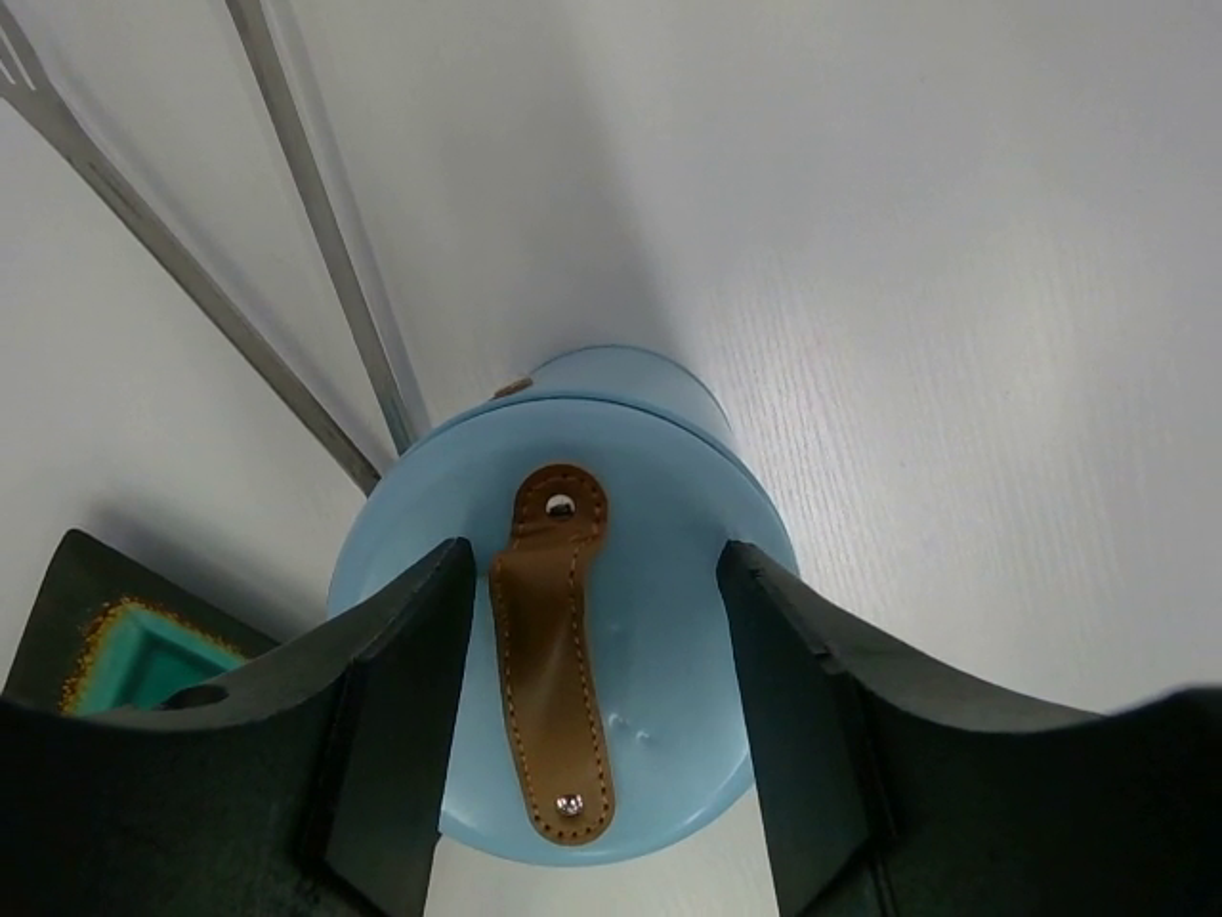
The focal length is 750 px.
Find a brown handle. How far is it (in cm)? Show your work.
Position in the image: (550, 669)
Endpoints: (545, 469), (555, 843)
Size in pixels = √((555 - 545)² + (843 - 469)²) = 374 px
Actual size ≈ 8.0 cm
Distance = focal length · actual size / size in pixels = 750 · 8.0 / 374 = 16.0 cm
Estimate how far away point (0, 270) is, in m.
0.31
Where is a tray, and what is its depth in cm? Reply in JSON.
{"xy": [144, 652], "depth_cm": 34.3}
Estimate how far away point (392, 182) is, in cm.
29.4
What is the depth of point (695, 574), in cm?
15.7
